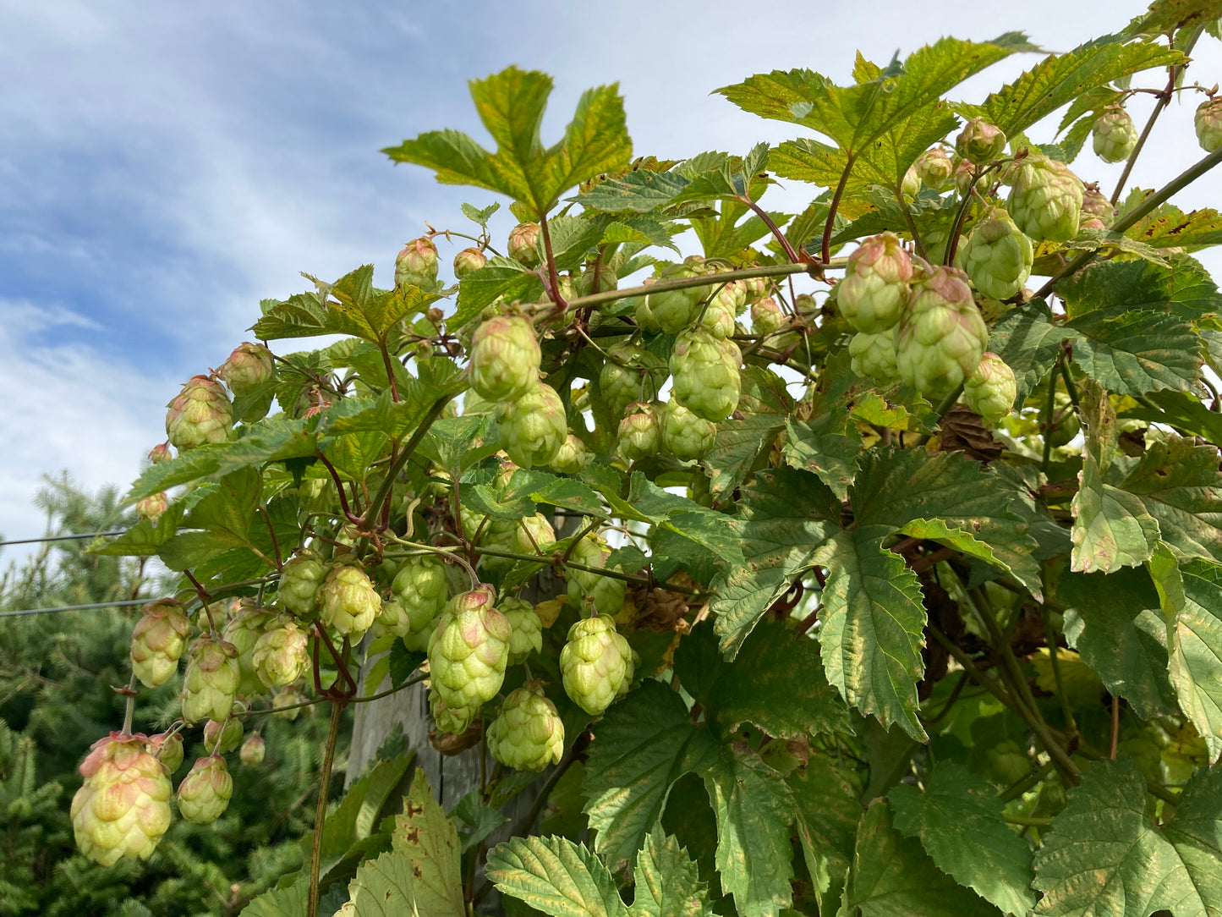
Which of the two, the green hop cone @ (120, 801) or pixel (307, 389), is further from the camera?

pixel (307, 389)

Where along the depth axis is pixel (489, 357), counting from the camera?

287 mm

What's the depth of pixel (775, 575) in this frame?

366 mm

